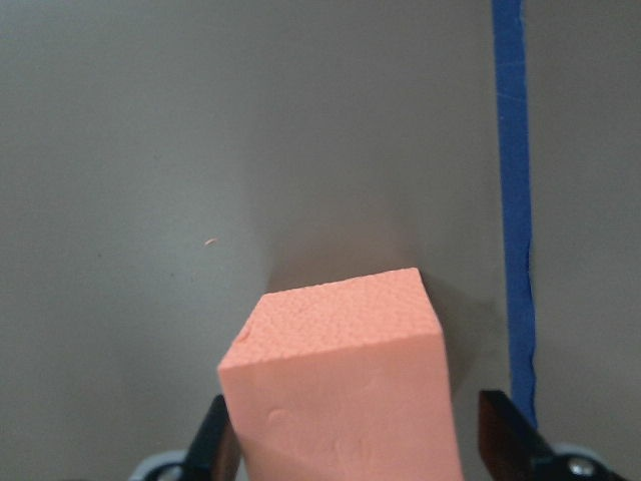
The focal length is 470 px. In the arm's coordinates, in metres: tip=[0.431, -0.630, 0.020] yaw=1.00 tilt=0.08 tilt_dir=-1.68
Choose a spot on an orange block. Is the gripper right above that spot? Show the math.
Orange block: pixel (346, 392)
Going straight down, the gripper lands at: (357, 409)
Offset right in the picture ≈ -0.002 m
Offset up in the picture ≈ 0.026 m
Picture right, in the arm's axes = (cos(yaw), sin(yaw)) = (cos(1.00), sin(1.00)) = (0.540, 0.841)
Picture up, in the arm's axes = (-sin(yaw), cos(yaw)) = (-0.841, 0.540)
Move = offset right × picture right + offset up × picture up = -0.002 × (0.540, 0.841) + 0.026 × (-0.841, 0.540) = (-0.023, 0.012) m
Target = tip + move = (0.431, -0.630) + (-0.023, 0.012) = (0.408, -0.618) m
Distance to move = √((-0.023)² + 0.012²) = 0.026 m
Lined up (within 0.02 m)? 0.026 ≥ 0.02, so no
